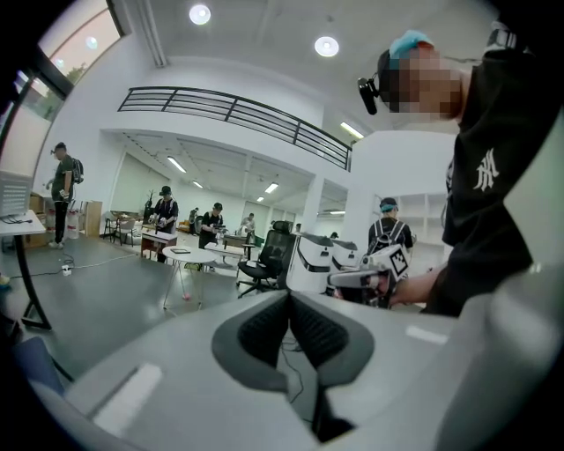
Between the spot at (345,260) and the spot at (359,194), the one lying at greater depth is the spot at (359,194).
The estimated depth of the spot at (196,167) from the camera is 3.99 meters.
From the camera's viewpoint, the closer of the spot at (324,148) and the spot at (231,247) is the spot at (231,247).
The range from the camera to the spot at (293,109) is 2.77 meters.
